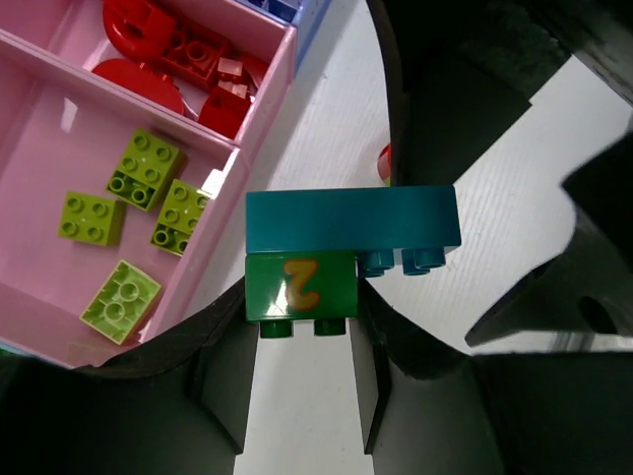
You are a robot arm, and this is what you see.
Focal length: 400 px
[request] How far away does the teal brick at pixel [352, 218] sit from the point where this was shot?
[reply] About 119 millimetres
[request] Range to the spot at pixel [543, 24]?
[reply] About 104 millimetres
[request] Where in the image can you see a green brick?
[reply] [300, 286]
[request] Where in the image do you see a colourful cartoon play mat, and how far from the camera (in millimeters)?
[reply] Not visible
